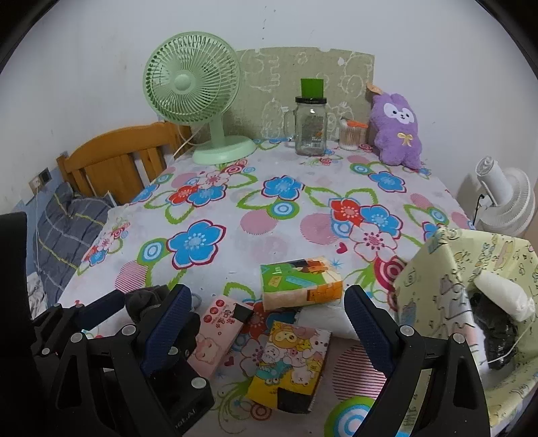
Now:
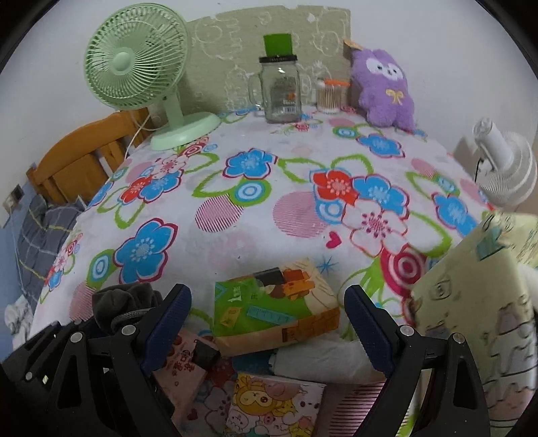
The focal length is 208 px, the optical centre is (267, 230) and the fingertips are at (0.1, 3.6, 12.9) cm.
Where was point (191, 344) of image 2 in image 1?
[231, 306]
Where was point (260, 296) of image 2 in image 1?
[293, 271]
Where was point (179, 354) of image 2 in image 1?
[222, 312]
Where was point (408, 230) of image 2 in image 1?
[397, 246]
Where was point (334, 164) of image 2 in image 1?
[347, 195]
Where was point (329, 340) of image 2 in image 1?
[334, 305]
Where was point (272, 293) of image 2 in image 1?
[301, 270]
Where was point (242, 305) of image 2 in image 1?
[282, 275]
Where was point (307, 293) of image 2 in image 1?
[324, 271]
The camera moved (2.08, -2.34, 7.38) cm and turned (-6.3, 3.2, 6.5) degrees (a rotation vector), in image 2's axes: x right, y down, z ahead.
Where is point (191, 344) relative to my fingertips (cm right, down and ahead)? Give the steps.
Same point in image 1: (231, 306)
Lens distortion: too large to triangulate
Depth by eye ≈ 12.3 cm
Right of the camera ≈ -5.4 cm
Down from the camera ≈ 8.0 cm
Offset = (right, down, depth) - fingertips = (-5.4, 8.0, 12.3) - (0.1, 3.6, 12.9) = (-5.5, 4.4, -0.6) cm
Would closing now pinch that exact spot? no
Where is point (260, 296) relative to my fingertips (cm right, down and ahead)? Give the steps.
Same point in image 1: (293, 271)
Lens distortion: small
Without the rotation = (293, 271) rotated by (6.3, -3.2, -6.5) degrees = (284, 245)
Disparity in y = 245 - 296 = -51 px
Pixels from centre = 245 - 230 = 15 px
Depth = (focal length × move down - pixels from centre × move ahead) / disparity = (208 × (-2.34) - 15 × 7.38) / (-51) = (-486.72 - 110.7) / (-51) = -597.42 / (-51) = 11.7 cm
Right of the camera ≈ -0.4 cm
Down from the camera ≈ 3.9 cm
Offset = (right, down, depth) - fingertips = (-0.4, 3.9, 11.7) - (0.1, 3.6, 12.9) = (-0.5, 0.3, -1.2) cm
Would closing now pinch that exact spot? yes
